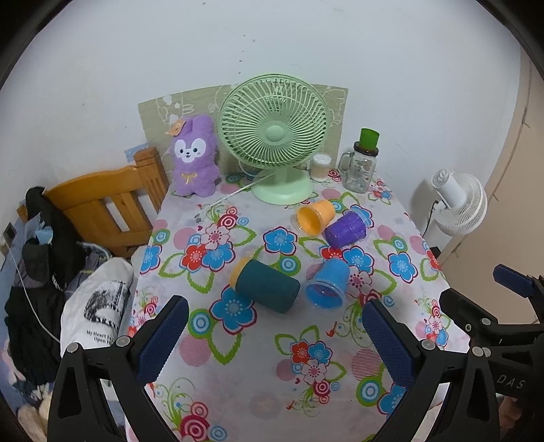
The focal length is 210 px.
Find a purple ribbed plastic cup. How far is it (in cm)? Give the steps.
Position in the image: (347, 230)
Endpoints: (337, 219), (352, 243)
Apparent size = sqrt((352 - 337)**2 + (243 - 219)**2) = 28 px
Real size ~ 6.0 cm
Distance from the camera = focal length * real size / apparent size = 210 * 6.0 / 28 = 45.0 cm
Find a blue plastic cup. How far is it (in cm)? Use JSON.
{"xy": [328, 284], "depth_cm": 30.8}
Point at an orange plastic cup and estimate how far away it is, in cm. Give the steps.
Position in the image: (316, 216)
Endpoints: (298, 224), (335, 213)
Apparent size = sqrt((335 - 298)**2 + (224 - 213)**2) = 39 px
Real size ~ 8.9 cm
Distance from the camera = focal length * real size / apparent size = 210 * 8.9 / 39 = 47.9 cm
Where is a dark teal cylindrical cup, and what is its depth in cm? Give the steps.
Position in the image: (269, 286)
Endpoints: (240, 273), (295, 299)
Apparent size = sqrt((295 - 240)**2 + (299 - 273)**2) = 61 px
Real size ~ 10.1 cm
Distance from the camera = focal length * real size / apparent size = 210 * 10.1 / 61 = 34.8 cm
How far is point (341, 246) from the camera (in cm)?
42.7
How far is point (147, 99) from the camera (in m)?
0.408
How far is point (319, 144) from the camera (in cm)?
40.7
